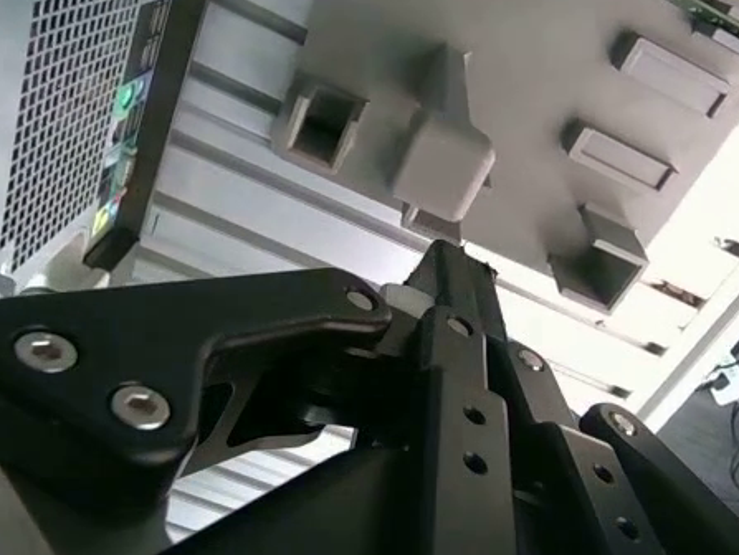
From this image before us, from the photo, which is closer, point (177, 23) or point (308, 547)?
point (308, 547)

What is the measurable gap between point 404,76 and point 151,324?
0.904ft

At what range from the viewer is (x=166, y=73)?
336 millimetres

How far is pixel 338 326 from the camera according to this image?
0.11m

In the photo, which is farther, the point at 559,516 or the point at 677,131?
the point at 677,131

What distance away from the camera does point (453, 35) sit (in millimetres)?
325

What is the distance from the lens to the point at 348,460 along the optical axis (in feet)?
0.28

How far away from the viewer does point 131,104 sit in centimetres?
32.7

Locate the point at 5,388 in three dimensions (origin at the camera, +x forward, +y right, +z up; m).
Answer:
(0.070, -0.038, -0.012)

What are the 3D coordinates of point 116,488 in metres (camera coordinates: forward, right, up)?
(0.070, -0.027, -0.023)

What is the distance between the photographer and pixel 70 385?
0.07m

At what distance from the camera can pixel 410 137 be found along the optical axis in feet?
0.70

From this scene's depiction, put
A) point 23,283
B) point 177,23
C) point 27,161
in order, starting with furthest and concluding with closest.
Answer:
point 177,23 → point 23,283 → point 27,161

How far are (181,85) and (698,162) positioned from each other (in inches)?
10.69

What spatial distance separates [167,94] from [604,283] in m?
0.25

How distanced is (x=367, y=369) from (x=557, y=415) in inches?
1.36

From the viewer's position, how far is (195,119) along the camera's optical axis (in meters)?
0.36

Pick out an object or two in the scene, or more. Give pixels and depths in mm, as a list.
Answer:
- tray [544,23]: 317 mm
